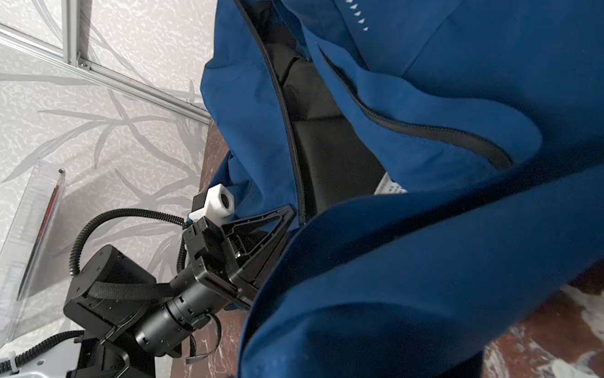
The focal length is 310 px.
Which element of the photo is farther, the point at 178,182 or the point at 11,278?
the point at 178,182

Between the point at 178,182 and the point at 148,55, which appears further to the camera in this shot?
the point at 178,182

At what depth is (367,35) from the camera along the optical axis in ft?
0.876

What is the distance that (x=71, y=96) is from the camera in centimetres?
73.6

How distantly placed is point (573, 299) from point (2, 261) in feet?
2.600

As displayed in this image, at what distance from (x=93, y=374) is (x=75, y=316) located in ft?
0.189

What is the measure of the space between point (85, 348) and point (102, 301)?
0.233 ft

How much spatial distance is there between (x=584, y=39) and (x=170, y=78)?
0.842 m

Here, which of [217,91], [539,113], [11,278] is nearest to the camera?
[539,113]

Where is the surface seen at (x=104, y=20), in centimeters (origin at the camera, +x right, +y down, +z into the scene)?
(-45.7, -36.5, 66.5)

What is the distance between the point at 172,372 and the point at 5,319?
357 millimetres

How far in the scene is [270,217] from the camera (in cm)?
31.4

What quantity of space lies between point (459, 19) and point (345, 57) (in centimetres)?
7.5

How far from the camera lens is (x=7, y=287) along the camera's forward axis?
1.641ft

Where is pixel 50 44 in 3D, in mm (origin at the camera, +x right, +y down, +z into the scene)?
(-644, -350, 708)

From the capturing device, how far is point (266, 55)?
0.390 meters

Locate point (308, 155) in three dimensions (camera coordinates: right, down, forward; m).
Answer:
(0.003, -0.032, 0.341)

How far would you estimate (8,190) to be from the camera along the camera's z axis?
1.949ft

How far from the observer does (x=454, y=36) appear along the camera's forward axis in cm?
24.0

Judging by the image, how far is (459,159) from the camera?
0.665 feet

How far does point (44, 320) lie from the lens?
570 millimetres

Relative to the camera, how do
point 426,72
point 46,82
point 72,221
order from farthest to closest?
point 46,82
point 72,221
point 426,72

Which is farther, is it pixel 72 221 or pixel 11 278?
pixel 72 221
